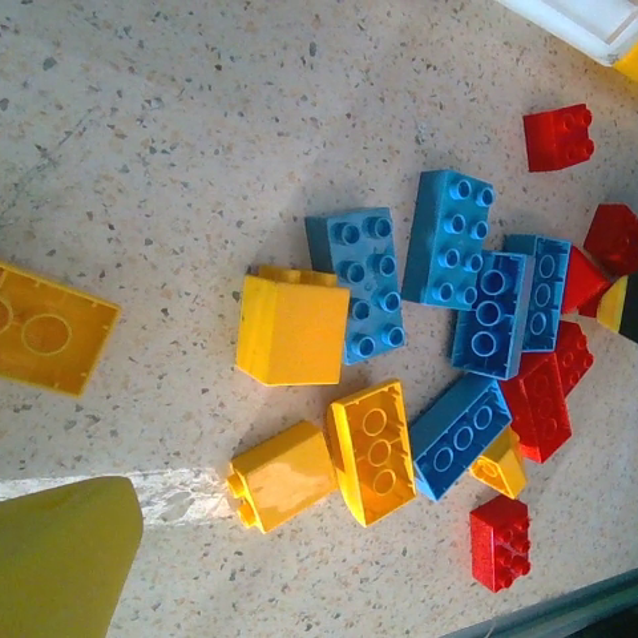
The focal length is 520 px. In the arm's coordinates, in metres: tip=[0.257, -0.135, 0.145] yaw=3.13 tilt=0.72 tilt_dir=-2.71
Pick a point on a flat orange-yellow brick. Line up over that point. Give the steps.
Flat orange-yellow brick: pixel (28, 326)
Going straight down, the gripper lands at: (179, 355)
Gap right in the image ≈ -0.048 m
Gap up in the image ≈ 0.020 m
Image right, in the arm's axes = (cos(yaw), sin(yaw)) = (cos(3.13), sin(3.13)) = (-1.000, 0.012)
Image up, in the arm's axes = (-sin(yaw), cos(yaw)) = (-0.012, -1.000)
Move = gap right × image right + gap up × image up = -0.048 × (-1.000, 0.012) + 0.020 × (-0.012, -1.000) = (0.048, -0.021) m
New position = tip + move = (0.257, -0.135) + (0.048, -0.021) = (0.305, -0.156) m
Distance to move = √(0.048² + (-0.021)²) = 0.052 m
Lined up before the move (within 0.02 m)? 0.052 ≥ 0.02, so no
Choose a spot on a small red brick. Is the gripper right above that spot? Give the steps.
Small red brick: pixel (500, 542)
Going straight down, the gripper lands at: (179, 355)
Gap right in the image ≈ 0.168 m
Gap up in the image ≈ -0.137 m
Image right, in the arm's axes = (cos(yaw), sin(yaw)) = (cos(3.13), sin(3.13)) = (-1.000, 0.012)
Image up, in the arm's axes = (-sin(yaw), cos(yaw)) = (-0.012, -1.000)
Move = gap right × image right + gap up × image up = 0.168 × (-1.000, 0.012) + (-0.137) × (-0.012, -1.000) = (-0.166, 0.139) m
New position = tip + move = (0.257, -0.135) + (-0.166, 0.139) = (0.091, 0.004) m
Distance to move = √((-0.166)² + 0.139²) = 0.217 m
Lined up (within 0.02 m)? 0.217 ≥ 0.02, so no
